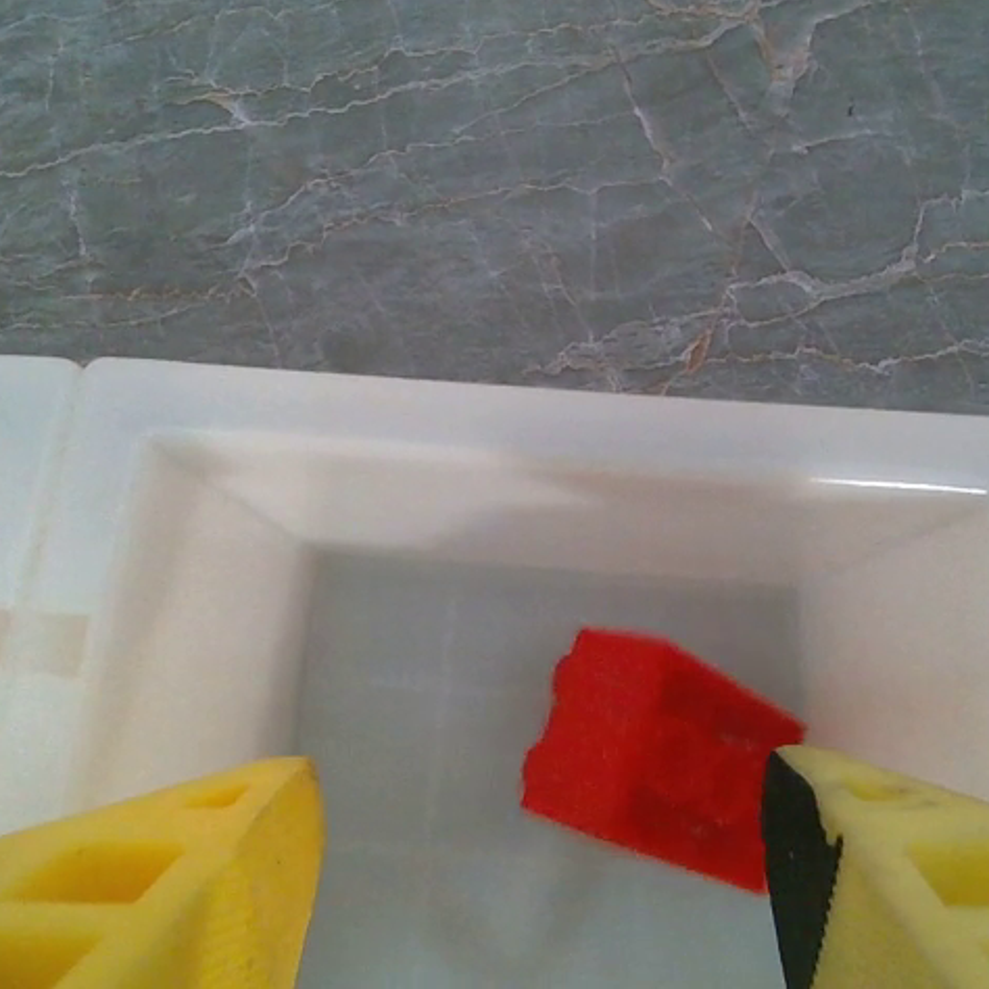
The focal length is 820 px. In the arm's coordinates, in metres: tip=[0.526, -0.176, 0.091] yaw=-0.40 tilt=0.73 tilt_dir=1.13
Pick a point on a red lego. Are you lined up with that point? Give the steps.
Red lego: at (658, 760)
Spot straight below the gripper: (532, 777)
Error right in the image ≈ 0.019 m
Error up in the image ≈ 0.002 m
Image right, in the arm's axes = (cos(yaw), sin(yaw)) = (cos(-0.40), sin(-0.40)) = (0.921, -0.389)
Image up, in the arm's axes = (-sin(yaw), cos(yaw)) = (0.389, 0.921)
Move = error right × image right + error up × image up = 0.019 × (0.921, -0.389) + 0.002 × (0.389, 0.921) = (0.018, -0.006) m
Target = tip + move = (0.526, -0.176) + (0.018, -0.006) = (0.544, -0.182) m
Length of the move = √(0.018² + (-0.006)²) = 0.019 m
Lined up (within 0.02 m)? 0.019 < 0.02, so yes
